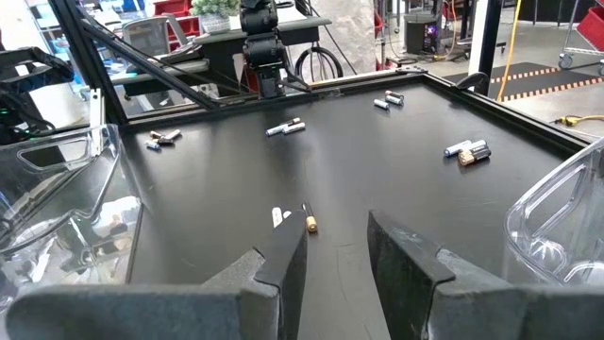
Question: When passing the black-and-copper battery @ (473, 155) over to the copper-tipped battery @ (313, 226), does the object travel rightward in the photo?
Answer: no

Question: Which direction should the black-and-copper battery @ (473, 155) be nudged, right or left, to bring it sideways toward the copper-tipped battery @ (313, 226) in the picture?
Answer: left

